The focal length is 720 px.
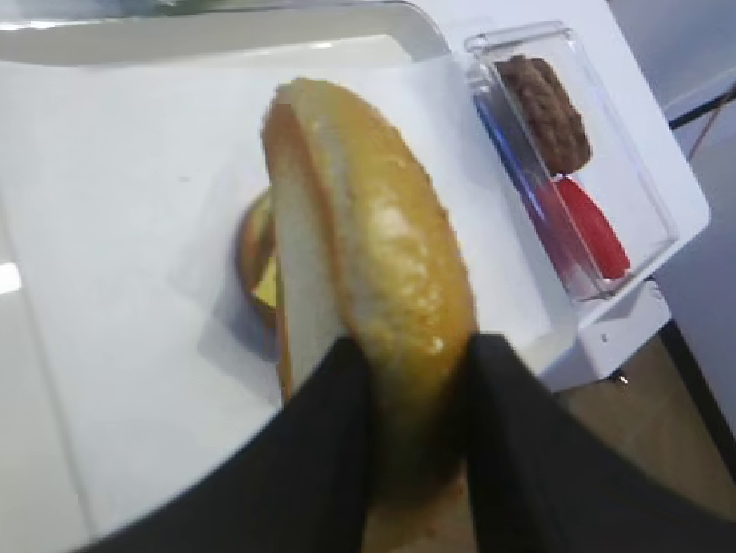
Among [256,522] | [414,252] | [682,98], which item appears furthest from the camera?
[682,98]

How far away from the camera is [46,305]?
288 millimetres

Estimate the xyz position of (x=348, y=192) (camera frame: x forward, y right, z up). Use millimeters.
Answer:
(110, -3, 13)

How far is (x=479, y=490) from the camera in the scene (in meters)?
0.103

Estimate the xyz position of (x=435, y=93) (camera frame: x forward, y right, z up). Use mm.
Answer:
(478, 45, 122)

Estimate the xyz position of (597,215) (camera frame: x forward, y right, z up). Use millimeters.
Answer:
(482, 156, 42)

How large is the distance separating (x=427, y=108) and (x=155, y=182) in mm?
203

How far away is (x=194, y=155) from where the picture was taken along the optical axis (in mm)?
348

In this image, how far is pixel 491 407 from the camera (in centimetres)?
9.3

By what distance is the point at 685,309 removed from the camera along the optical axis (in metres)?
1.975

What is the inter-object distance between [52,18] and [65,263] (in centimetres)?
10.3

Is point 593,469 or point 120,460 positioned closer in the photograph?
point 593,469

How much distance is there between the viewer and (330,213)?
0.366 feet

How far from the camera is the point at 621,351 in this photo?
4.873ft

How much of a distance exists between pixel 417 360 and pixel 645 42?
189.6 cm

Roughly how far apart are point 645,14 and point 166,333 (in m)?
1.819

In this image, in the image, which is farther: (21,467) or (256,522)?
(21,467)

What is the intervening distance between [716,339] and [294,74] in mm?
1855

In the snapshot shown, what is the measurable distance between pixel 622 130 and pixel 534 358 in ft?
0.793

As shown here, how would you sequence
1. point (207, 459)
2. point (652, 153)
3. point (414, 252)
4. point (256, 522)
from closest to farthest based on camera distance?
point (256, 522) < point (414, 252) < point (207, 459) < point (652, 153)

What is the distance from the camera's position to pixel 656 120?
0.711 meters

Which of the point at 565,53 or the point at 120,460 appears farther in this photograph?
the point at 565,53

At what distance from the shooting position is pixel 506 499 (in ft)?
0.265
